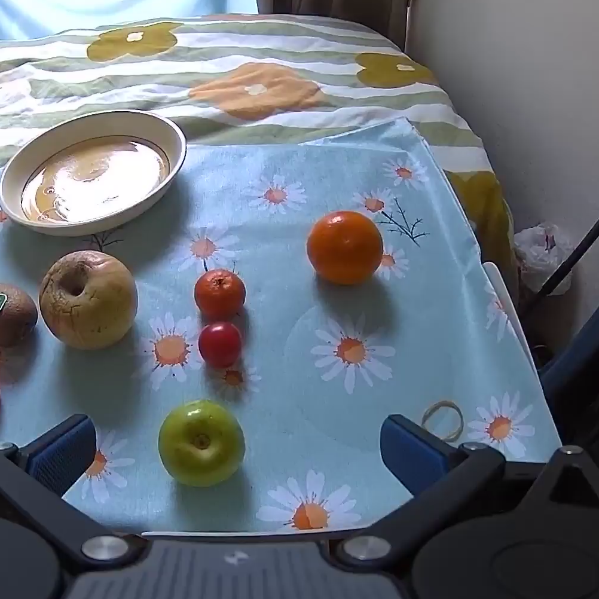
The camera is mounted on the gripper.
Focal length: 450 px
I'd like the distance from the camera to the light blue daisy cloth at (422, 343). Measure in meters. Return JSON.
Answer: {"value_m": 0.323}
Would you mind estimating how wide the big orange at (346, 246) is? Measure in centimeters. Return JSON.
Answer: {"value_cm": 5.9}
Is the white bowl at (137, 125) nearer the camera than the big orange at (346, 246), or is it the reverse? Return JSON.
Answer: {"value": "big orange"}
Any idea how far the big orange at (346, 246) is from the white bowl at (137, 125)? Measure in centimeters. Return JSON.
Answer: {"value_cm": 28.8}
